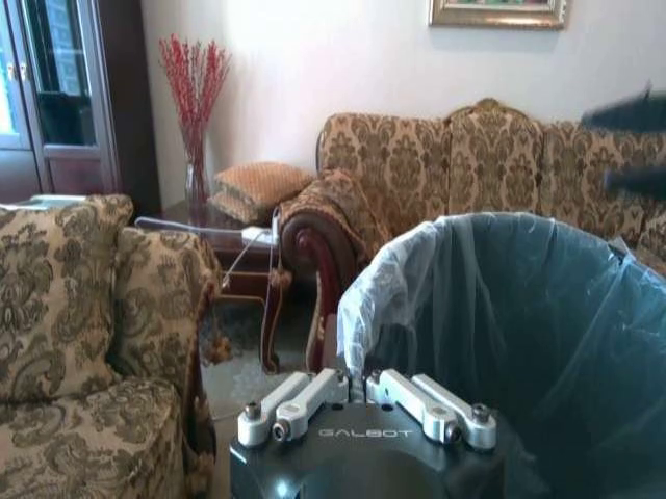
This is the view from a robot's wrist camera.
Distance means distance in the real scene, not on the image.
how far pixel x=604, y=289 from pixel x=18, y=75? approx. 8.7 ft
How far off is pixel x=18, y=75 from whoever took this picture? approx. 6.2 ft
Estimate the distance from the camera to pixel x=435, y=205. approx. 6.6 ft
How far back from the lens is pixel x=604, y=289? approx. 0.8 ft
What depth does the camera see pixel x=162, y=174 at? approx. 7.9 ft
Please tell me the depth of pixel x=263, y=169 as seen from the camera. approx. 6.5 ft
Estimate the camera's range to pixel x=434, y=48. approx. 7.2 ft
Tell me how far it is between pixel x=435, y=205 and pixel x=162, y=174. approx. 6.2 ft
